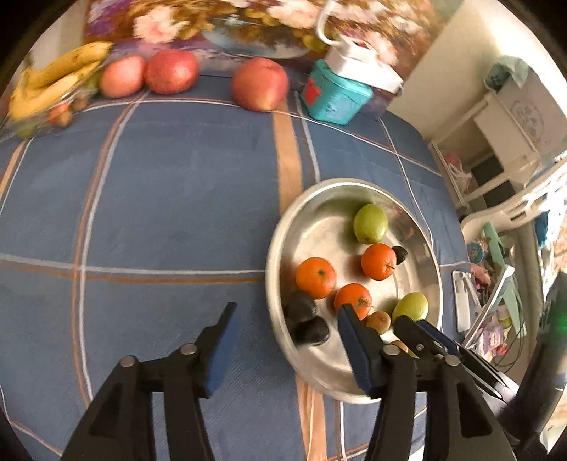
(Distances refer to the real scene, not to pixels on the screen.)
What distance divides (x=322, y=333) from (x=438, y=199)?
15.14 inches

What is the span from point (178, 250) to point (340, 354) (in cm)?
17.8

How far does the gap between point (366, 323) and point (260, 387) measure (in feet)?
0.401

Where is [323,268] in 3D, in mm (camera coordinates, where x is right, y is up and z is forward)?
(31, -17, 181)

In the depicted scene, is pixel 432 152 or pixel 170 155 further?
pixel 432 152

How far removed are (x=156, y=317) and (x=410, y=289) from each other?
28.5cm

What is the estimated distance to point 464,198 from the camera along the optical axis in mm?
417

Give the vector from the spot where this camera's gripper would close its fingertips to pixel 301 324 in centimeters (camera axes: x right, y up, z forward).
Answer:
(1.2, -2.7, 4.0)

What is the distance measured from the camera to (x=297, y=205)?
186 millimetres

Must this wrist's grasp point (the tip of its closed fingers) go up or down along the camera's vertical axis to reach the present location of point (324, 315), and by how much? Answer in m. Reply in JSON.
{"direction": "down", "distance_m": 0.028}

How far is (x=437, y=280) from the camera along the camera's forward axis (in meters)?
0.236

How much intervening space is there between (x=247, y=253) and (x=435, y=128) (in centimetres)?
63.5

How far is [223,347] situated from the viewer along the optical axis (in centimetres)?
8.6

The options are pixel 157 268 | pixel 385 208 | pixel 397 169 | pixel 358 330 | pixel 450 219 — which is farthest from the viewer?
pixel 450 219

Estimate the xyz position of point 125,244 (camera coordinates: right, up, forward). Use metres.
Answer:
(-0.140, 0.004, 0.151)

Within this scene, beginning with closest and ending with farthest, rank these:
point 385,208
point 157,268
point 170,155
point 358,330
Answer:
point 358,330 < point 157,268 < point 170,155 < point 385,208

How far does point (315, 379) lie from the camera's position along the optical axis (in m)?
0.143

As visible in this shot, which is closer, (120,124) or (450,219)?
(120,124)

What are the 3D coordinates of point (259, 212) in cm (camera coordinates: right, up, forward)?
(-2.6, 3.4, 20.3)

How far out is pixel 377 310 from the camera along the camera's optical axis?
0.732 ft

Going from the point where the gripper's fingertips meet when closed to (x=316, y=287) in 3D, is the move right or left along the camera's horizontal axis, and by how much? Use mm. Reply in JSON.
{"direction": "right", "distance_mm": 25}

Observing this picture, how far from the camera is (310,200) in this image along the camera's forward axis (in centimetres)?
19.7

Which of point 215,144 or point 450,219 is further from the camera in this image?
point 450,219

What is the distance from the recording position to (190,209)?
18.1 centimetres

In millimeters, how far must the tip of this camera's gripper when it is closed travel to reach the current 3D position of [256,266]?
67

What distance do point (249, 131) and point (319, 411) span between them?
31.1cm

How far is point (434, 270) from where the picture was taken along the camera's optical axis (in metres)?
0.241
